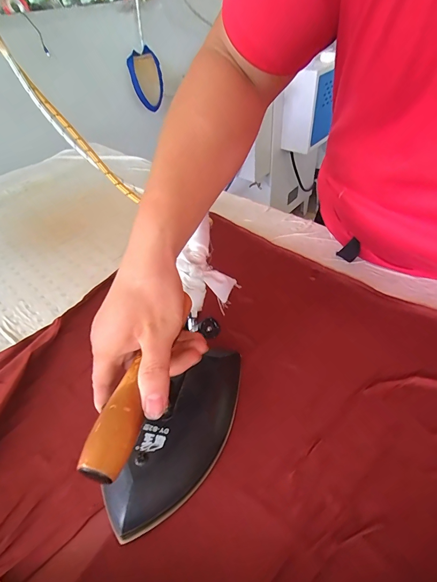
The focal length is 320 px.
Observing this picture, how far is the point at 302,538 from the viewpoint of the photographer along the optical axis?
0.262m

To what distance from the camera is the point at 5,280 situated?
53.4cm

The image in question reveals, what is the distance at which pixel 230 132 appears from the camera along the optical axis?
314 millimetres

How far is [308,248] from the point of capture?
21.22 inches

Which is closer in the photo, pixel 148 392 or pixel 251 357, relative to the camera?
pixel 148 392

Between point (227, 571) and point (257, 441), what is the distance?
0.102 m

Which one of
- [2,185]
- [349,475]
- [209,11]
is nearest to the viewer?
[349,475]

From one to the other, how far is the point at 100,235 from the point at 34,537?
1.529 ft

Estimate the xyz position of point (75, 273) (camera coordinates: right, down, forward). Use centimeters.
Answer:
(-23.6, -3.0, 53.0)

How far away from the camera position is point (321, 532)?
264mm

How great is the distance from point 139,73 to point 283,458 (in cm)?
158.7

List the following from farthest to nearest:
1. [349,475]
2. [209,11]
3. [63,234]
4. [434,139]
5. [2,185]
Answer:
1. [209,11]
2. [2,185]
3. [63,234]
4. [349,475]
5. [434,139]

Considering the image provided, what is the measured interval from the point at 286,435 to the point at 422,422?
5.34 inches

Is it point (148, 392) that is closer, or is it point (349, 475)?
point (148, 392)

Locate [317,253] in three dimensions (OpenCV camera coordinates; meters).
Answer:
(0.163, -0.062, 0.526)

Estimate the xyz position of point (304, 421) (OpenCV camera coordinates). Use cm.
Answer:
(8.9, 13.5, 33.1)

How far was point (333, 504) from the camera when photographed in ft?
0.910

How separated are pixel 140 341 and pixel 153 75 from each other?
157.6 cm

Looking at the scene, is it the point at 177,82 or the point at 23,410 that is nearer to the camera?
the point at 23,410

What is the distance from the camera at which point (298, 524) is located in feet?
0.883

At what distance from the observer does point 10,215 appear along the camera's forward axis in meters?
0.714

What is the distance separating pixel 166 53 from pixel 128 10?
0.809 ft

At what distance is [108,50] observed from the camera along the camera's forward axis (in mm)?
1228
